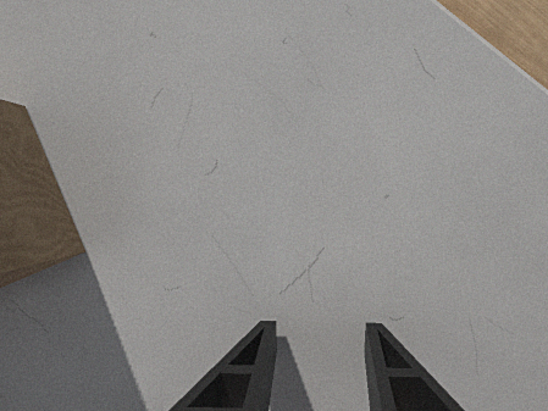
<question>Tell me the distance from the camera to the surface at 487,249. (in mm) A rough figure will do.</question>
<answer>Around 113 mm.</answer>
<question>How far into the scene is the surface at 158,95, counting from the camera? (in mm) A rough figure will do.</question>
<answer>Around 124 mm.</answer>
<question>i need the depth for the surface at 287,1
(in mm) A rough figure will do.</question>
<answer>Around 118 mm.</answer>
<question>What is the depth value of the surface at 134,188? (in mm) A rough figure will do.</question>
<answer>Around 125 mm.</answer>
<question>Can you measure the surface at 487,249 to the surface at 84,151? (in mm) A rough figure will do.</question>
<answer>Around 111 mm.</answer>
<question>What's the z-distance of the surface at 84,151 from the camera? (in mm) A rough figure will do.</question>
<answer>Around 127 mm.</answer>
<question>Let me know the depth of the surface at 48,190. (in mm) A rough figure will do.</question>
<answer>Around 122 mm.</answer>
